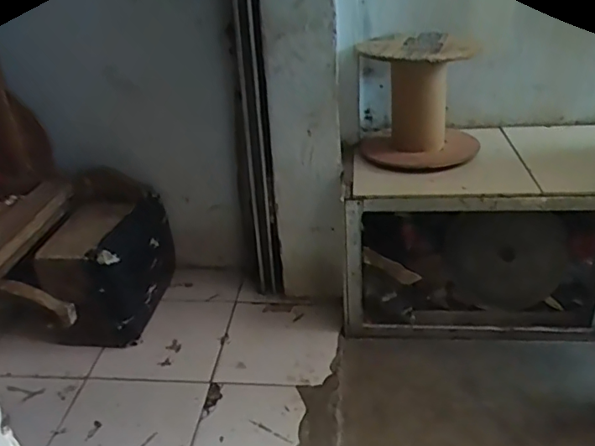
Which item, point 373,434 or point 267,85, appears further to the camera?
point 267,85

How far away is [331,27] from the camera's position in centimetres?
118.4

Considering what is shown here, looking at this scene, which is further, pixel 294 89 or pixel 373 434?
pixel 294 89

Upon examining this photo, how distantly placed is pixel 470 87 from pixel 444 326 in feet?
2.07

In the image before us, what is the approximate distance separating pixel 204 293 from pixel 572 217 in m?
0.96

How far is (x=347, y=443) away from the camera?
3.555ft

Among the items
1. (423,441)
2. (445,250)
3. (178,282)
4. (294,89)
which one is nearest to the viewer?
(423,441)

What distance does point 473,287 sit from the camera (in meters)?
1.34

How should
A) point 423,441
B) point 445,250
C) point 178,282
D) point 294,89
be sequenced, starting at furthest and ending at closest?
point 178,282 > point 445,250 > point 294,89 > point 423,441

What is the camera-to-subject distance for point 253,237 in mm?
1485

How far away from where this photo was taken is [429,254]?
1.38m

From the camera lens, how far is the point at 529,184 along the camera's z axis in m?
1.19

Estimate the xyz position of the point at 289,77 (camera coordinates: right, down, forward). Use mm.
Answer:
(-17, -326, 1212)

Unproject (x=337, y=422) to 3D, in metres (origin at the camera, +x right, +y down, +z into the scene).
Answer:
(0.084, 0.415, 1.123)

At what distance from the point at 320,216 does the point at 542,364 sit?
617mm

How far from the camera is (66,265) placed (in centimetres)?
119.6

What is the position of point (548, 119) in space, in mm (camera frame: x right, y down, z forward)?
(672, -278, 1451)

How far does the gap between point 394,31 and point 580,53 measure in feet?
1.54

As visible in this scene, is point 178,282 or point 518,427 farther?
point 178,282

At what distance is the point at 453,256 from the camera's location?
53.28 inches

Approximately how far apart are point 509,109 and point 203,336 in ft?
3.28

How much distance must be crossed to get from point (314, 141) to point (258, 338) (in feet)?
1.66

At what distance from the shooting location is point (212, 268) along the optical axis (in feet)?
5.22
